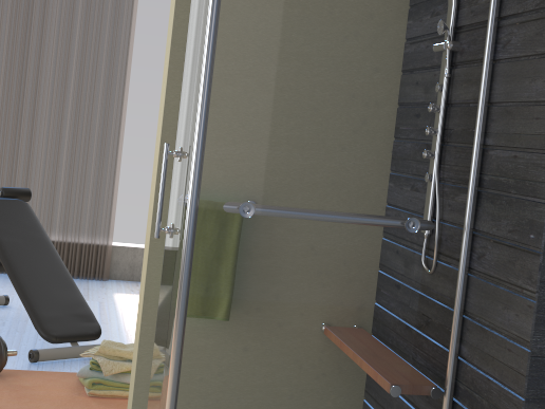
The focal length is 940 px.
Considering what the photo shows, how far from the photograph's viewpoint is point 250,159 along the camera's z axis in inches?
103

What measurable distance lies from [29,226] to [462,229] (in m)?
3.23

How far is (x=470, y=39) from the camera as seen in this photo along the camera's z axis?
2.70m

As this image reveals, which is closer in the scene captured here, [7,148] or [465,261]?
[465,261]

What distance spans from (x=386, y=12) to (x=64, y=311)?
286 cm

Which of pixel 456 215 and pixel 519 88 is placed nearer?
pixel 519 88

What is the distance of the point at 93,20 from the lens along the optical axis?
22.7 feet

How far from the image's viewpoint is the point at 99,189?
7013mm

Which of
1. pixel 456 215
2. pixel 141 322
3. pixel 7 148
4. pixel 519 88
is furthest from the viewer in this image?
pixel 7 148

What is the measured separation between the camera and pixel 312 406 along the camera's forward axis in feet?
8.90

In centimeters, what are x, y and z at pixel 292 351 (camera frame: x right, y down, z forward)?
(6, 42, 268)

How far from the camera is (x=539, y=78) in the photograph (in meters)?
2.44

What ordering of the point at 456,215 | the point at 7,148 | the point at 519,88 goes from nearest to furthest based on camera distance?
the point at 519,88, the point at 456,215, the point at 7,148

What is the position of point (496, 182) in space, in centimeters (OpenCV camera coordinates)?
(64, -6, 264)

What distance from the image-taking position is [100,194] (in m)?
7.01

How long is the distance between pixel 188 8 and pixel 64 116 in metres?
3.75

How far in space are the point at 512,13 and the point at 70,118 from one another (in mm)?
4819

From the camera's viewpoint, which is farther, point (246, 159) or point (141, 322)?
point (141, 322)

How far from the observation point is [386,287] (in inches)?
107

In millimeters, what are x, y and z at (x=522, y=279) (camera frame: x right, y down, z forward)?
(656, 197, 2443)

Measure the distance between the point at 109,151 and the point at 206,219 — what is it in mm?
4533

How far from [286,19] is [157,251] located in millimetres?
1177

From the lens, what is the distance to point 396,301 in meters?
2.73
